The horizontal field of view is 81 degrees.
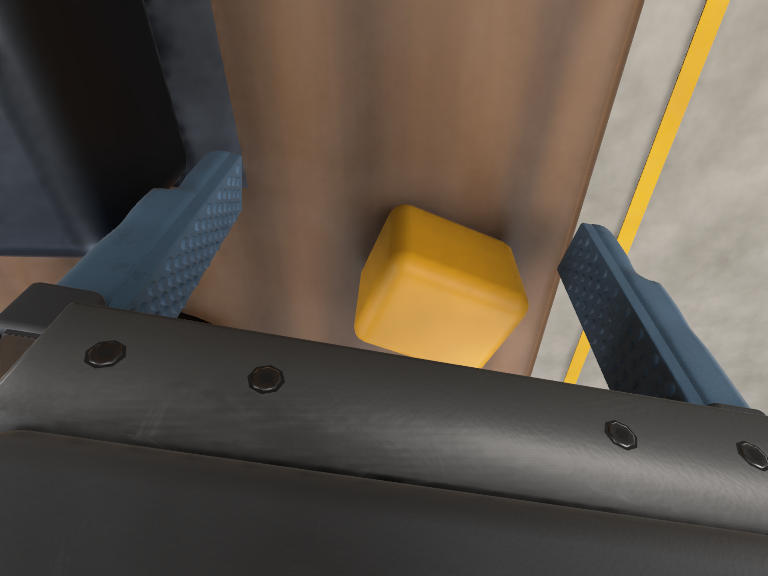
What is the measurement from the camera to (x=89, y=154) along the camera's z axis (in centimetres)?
10.3

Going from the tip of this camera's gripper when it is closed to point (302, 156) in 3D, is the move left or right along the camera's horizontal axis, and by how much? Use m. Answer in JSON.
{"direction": "left", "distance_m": 0.037}

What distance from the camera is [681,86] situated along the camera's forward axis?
2.987 feet

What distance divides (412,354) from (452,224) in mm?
48

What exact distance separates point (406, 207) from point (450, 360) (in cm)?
5.5

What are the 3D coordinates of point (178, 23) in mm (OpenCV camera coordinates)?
(-60, -77, 131)

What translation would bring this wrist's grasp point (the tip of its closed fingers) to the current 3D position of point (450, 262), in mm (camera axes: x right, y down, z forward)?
(12, 16, -10)

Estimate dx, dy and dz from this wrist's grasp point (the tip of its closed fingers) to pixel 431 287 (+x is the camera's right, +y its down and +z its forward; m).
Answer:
(0.006, 0.024, -0.014)

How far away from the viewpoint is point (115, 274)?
87 millimetres

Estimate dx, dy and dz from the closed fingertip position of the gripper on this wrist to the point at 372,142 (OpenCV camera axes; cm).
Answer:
(-1.3, -2.4, 0.0)

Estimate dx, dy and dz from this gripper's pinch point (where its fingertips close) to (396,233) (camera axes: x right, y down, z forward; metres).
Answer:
(-0.005, 0.007, -0.006)

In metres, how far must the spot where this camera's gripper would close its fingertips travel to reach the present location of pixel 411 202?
0.015

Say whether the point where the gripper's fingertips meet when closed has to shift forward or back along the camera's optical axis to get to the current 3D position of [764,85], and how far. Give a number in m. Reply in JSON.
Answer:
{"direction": "forward", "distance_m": 0.760}

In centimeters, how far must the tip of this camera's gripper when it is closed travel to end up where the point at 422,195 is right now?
1.5

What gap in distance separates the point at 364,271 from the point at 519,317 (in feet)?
0.194

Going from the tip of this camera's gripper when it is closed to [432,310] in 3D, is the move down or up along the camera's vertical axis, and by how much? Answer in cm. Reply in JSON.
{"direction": "down", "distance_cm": 3.1}

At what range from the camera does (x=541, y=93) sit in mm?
139

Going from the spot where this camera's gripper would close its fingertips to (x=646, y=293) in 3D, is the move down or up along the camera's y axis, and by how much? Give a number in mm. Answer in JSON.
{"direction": "down", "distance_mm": 26}

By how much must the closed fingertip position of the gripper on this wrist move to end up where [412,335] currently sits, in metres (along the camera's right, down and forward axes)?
(0.001, 0.040, -0.001)

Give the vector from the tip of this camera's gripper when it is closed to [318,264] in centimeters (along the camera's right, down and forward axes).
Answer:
(-3.5, 1.5, 3.2)
